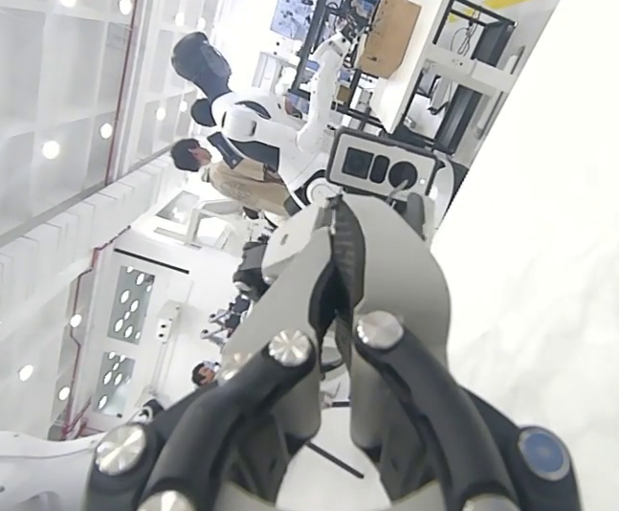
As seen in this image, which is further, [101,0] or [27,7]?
[101,0]

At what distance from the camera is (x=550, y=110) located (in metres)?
0.414

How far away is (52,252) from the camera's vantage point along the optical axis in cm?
505.4

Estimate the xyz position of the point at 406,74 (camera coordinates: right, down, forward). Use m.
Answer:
(0.364, -0.653, 1.486)

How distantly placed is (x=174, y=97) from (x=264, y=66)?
1486 mm

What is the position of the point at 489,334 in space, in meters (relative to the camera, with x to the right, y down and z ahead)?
(0.178, 0.074, 0.404)

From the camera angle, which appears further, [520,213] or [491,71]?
[491,71]

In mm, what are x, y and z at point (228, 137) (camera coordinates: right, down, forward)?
(-293, -467, 1690)

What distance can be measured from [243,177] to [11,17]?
3.754m

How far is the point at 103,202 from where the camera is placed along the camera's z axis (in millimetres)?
5475

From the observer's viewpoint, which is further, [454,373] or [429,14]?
[429,14]

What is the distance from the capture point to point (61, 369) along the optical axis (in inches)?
234.48

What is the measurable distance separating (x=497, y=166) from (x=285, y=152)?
1307 millimetres

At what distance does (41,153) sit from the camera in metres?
4.944

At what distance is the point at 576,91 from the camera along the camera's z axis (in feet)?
1.247

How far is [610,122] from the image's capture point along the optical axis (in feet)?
1.059

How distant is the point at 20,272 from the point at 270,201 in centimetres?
392.9

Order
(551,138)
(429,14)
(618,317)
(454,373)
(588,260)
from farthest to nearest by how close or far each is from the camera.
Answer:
(429,14) > (454,373) > (551,138) > (588,260) > (618,317)

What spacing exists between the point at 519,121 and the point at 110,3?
232.50 inches

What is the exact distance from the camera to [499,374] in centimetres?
36.8

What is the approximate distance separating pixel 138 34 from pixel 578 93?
6.147 metres

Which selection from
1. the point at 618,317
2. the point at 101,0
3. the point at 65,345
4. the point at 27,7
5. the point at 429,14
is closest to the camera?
the point at 618,317

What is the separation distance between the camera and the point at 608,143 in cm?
31.8
